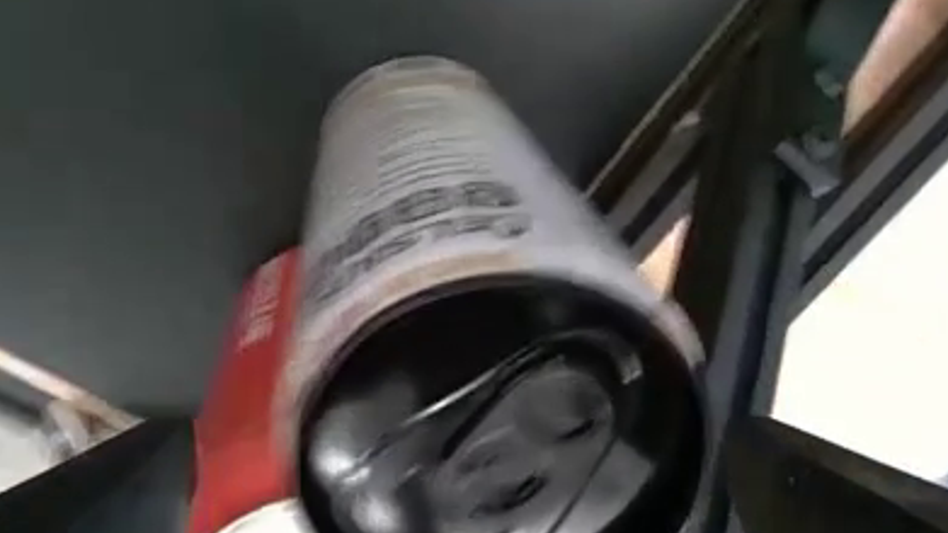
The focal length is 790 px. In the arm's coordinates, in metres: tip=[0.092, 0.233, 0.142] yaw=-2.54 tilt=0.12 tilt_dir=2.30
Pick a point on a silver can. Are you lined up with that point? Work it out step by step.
Silver can: pixel (488, 388)
Spot straight below the gripper: (462, 436)
Offset right in the picture ≈ 0.004 m
Offset up in the picture ≈ 0.007 m
Picture right, in the arm's axes = (cos(yaw), sin(yaw)) = (cos(-2.54), sin(-2.54)) = (-0.824, -0.566)
Picture up, in the arm's axes = (-sin(yaw), cos(yaw)) = (0.566, -0.824)
Move = offset right × picture right + offset up × picture up = 0.004 × (-0.824, -0.566) + 0.007 × (0.566, -0.824) = (0.001, -0.008) m
New position = tip + move = (0.092, 0.233) + (0.001, -0.008) = (0.093, 0.225) m
Distance to move = √(0.001² + (-0.008)²) = 0.008 m
Lined up (within 0.02 m)? 0.008 < 0.02, so yes
